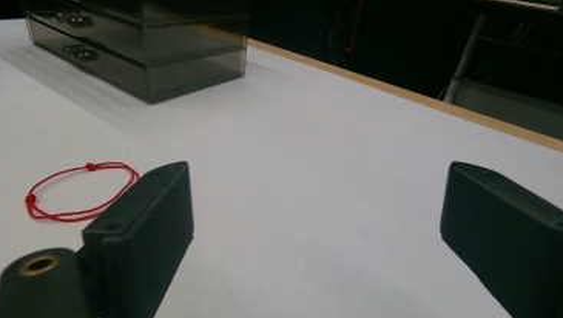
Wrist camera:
1. Tell me how far into the scene the spot at pixel 67,87 sits, measured from the camera. (Unit: mm) Just the number.
326
2. Tell me how far into the scene the spot at pixel 207,275 sits, measured from the camera. (Unit: mm) Just the number.
162
3. Tell me how far into the scene the spot at pixel 309,131 sits, measured from the camera. (Unit: mm) Just the number.
304
4. Tell me how far into the scene the spot at pixel 278,193 sits, measured from the camera. (Unit: mm) Just the number.
223
5. Tell me how far into the scene the spot at pixel 47,54 sits, measured from the camera. (Unit: mm) Just the number.
396
